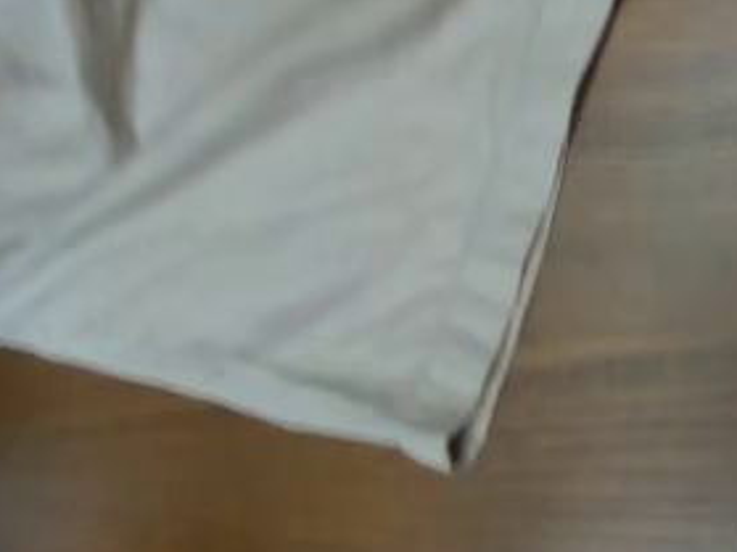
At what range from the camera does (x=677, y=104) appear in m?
0.33

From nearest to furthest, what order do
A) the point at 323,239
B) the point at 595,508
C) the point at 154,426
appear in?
the point at 595,508
the point at 323,239
the point at 154,426

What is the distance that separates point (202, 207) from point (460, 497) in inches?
7.48

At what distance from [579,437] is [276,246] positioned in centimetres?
16.6

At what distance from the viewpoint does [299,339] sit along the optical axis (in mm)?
417

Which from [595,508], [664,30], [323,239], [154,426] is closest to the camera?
[664,30]

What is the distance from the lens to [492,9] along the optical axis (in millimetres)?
357

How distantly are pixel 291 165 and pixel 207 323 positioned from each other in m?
0.09

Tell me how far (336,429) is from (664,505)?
14.7 cm

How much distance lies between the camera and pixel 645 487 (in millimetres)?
348

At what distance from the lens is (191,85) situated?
0.43 m

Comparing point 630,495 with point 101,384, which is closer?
point 630,495

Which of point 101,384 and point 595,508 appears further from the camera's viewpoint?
point 101,384

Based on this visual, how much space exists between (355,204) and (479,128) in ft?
0.23

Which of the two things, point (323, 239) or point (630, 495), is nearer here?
point (630, 495)

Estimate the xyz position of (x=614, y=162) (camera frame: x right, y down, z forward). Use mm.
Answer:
(98, -46, 340)

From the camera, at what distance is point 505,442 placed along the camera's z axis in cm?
37.4

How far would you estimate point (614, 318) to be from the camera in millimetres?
347

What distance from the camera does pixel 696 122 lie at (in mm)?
324

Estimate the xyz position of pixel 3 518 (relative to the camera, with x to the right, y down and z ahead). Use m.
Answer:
(-0.221, 0.146, 0.527)

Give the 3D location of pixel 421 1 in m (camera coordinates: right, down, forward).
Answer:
(0.023, -0.121, 0.371)

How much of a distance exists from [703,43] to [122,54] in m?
0.29

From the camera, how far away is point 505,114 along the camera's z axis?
0.36 meters
